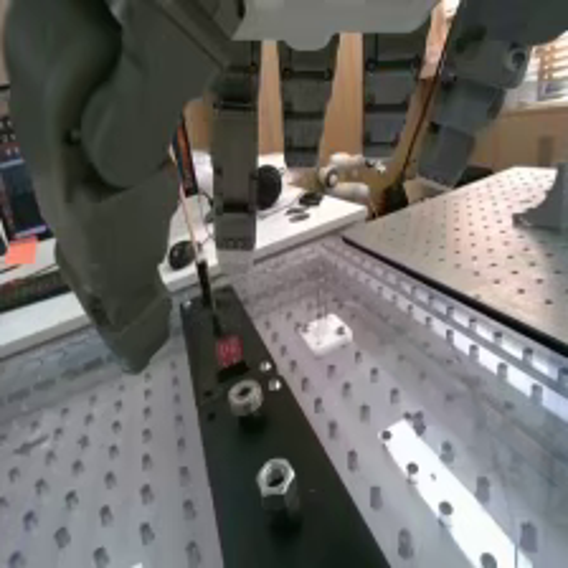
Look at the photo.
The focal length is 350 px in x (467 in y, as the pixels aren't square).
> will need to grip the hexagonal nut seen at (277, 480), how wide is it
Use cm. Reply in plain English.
The hexagonal nut seen at (277, 480): about 2 centimetres.
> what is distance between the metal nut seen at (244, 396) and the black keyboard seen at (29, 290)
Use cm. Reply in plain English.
Estimated: 89 centimetres.
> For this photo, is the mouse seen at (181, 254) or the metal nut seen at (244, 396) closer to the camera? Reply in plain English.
The metal nut is closer to the camera.
